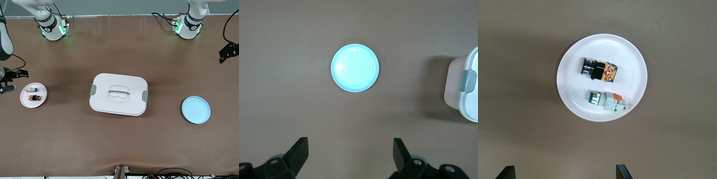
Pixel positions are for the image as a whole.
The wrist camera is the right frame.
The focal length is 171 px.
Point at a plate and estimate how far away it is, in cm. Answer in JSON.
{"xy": [633, 61], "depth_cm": 34.0}
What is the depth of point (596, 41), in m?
0.331
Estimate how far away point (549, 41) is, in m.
0.342
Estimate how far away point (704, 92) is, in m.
0.364
